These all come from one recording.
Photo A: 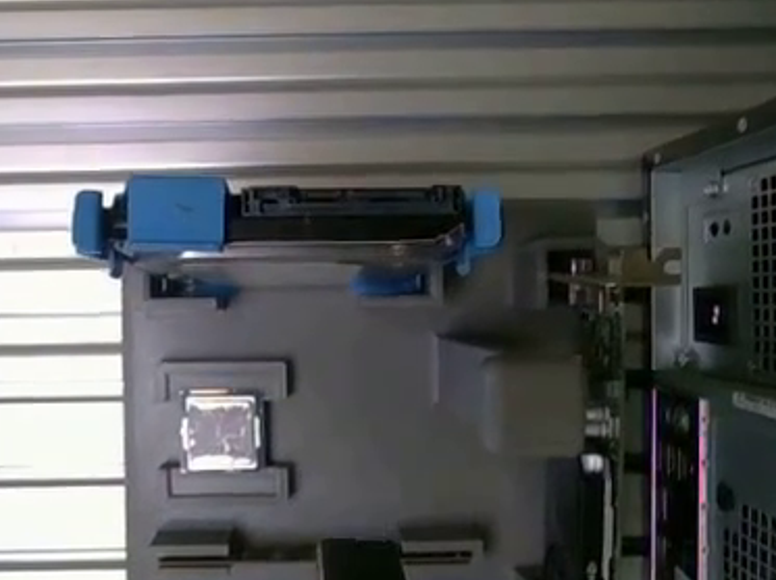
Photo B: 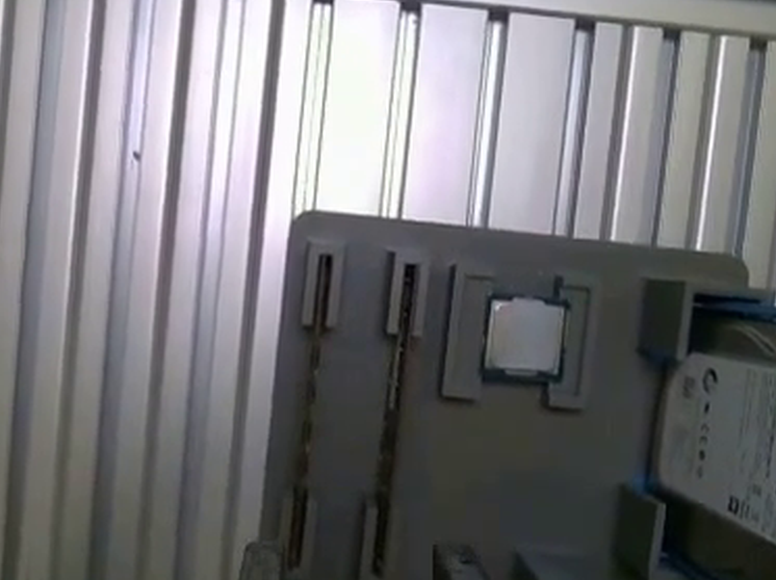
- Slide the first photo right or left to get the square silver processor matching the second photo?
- Right.
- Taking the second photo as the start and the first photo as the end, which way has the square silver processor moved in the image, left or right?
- Left.
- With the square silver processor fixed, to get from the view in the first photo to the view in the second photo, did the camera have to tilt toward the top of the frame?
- No.
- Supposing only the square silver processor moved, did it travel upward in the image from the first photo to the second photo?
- Yes.
